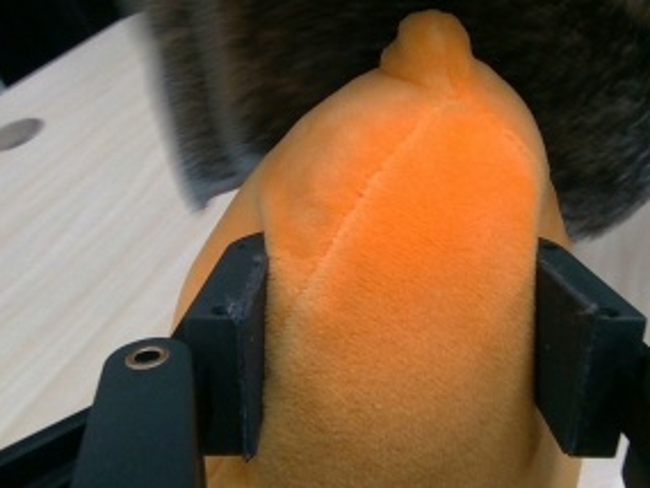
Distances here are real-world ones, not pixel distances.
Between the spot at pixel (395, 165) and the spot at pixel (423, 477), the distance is 0.051 metres.
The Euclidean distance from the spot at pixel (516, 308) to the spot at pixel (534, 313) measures 0.005 metres.
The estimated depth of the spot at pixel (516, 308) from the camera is 0.082 metres.
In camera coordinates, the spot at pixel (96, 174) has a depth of 0.345 metres.
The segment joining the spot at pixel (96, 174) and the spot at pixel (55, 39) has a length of 2.084 metres.
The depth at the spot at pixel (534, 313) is 0.084 metres.
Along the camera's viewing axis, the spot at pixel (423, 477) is 0.077 metres out.
